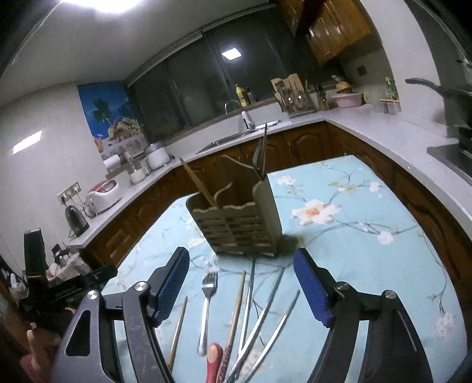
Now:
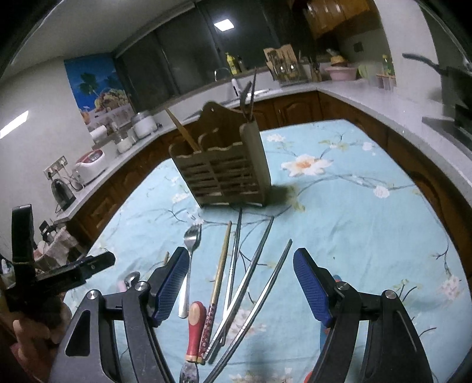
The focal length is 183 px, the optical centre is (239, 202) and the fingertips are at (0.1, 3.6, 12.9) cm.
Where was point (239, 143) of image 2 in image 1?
[252, 204]
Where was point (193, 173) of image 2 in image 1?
[209, 226]
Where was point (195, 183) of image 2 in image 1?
[211, 234]
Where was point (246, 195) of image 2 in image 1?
[258, 246]
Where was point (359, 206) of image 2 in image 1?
[364, 255]
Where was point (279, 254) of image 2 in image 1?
[288, 303]
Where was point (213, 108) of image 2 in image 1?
[227, 162]
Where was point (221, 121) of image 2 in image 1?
[235, 178]
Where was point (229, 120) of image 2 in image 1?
[243, 176]
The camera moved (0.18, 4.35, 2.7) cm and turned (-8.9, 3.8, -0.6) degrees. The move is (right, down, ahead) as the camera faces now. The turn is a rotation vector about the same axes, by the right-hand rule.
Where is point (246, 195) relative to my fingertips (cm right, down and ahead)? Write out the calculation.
In image 1: (258, 246)
Lens distortion: too large to triangulate
Depth ≈ 31.7 cm
Right of the camera = (x - centre x) * depth / focal length = (246 - 239) * 31.7 / 183 = 1.2 cm
Down from the camera = (y - centre y) * depth / focal length = (195 - 202) * 31.7 / 183 = -1.2 cm
Offset = (right, down, depth) - fingertips = (1.2, -1.2, 31.7) - (0.1, 3.6, 12.9) = (1.1, -4.8, 18.8) cm
Is that point where the fingertips would close? no
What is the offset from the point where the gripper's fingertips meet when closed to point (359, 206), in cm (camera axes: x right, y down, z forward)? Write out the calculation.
In image 1: (364, 255)
Lens distortion: too large to triangulate
Depth ≈ 23.6 cm
Right of the camera ≈ 18.5 cm
Down from the camera ≈ 0.7 cm
Offset = (right, down, depth) - fingertips = (18.5, 0.7, 23.6) - (0.1, 3.6, 12.9) = (18.4, -2.9, 10.7) cm
Is that point where the fingertips would close? no
